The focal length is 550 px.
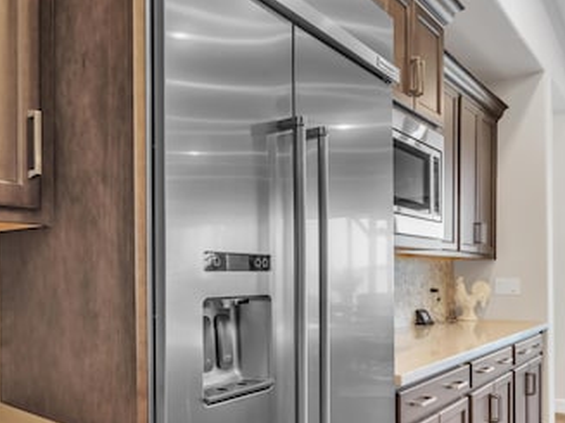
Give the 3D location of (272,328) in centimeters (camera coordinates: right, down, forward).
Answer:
(-3, 28, 128)

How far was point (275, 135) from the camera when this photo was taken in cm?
132

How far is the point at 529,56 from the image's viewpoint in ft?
13.3

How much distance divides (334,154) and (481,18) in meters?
2.38

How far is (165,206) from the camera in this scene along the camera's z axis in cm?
103

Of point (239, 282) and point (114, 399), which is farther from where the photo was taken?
point (239, 282)

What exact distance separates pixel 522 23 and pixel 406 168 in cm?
168

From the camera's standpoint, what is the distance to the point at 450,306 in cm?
422

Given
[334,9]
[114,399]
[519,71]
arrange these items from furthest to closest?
1. [519,71]
2. [334,9]
3. [114,399]

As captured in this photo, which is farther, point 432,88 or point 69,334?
point 432,88

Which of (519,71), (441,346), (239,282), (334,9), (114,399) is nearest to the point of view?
(114,399)

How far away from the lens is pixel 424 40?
2.84 m

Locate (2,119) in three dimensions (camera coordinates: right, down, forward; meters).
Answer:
(-0.57, -0.18, 1.07)

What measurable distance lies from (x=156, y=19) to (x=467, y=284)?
3759 millimetres

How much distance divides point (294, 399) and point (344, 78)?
0.89 metres

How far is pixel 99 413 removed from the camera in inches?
40.5

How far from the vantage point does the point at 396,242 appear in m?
2.65

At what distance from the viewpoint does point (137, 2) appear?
1.05 metres

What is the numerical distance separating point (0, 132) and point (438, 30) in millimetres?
2467

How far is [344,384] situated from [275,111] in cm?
77

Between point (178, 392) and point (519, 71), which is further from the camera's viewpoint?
point (519, 71)

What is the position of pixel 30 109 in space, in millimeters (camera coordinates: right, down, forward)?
(-532, -213, 1122)

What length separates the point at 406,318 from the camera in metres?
3.48
